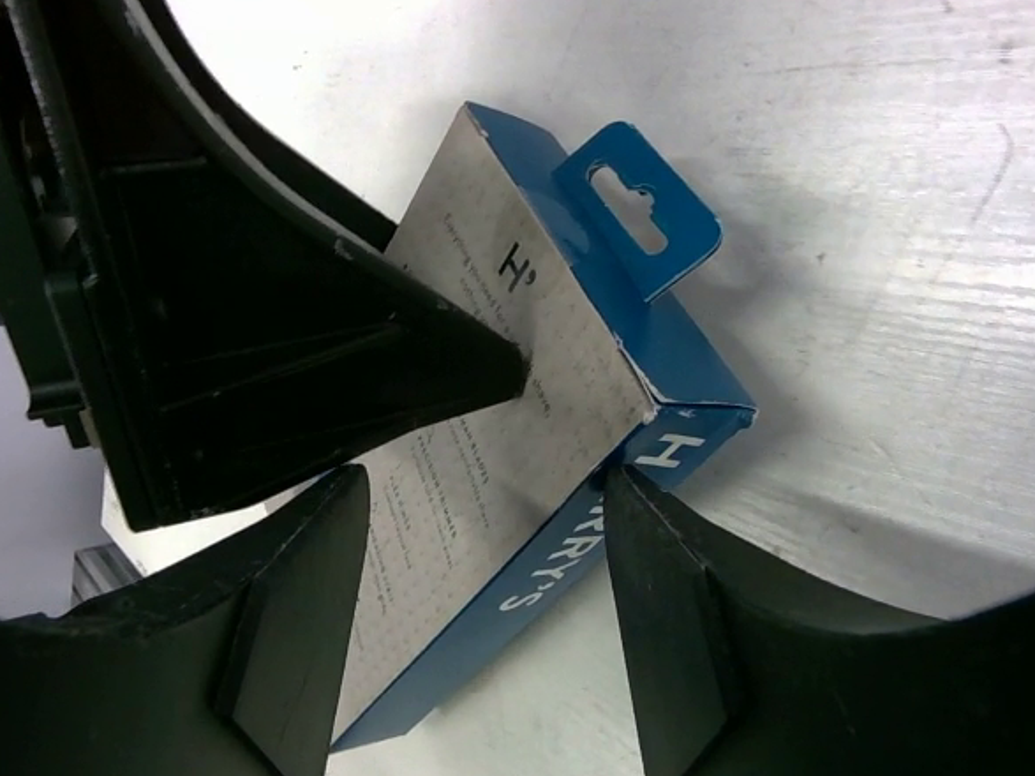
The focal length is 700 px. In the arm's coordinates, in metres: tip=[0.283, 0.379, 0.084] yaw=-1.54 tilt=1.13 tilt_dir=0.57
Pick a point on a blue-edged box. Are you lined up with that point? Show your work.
Blue-edged box: at (485, 498)
Spot straight below the gripper: (521, 463)
Error right in the picture ≈ -0.013 m
Error up in the picture ≈ -0.010 m
Picture right, in the arm's axes = (cos(yaw), sin(yaw)) = (cos(-1.54), sin(-1.54)) = (0.031, -1.000)
Picture up, in the arm's axes = (-sin(yaw), cos(yaw)) = (1.000, 0.031)
Move = error right × picture right + error up × picture up = -0.013 × (0.031, -1.000) + (-0.010) × (1.000, 0.031) = (-0.010, 0.013) m
Target = tip + move = (0.283, 0.379) + (-0.010, 0.013) = (0.273, 0.392) m
Distance to move = √((-0.010)² + 0.013²) = 0.016 m
Lined up (within 0.02 m)? 0.016 < 0.02, so yes
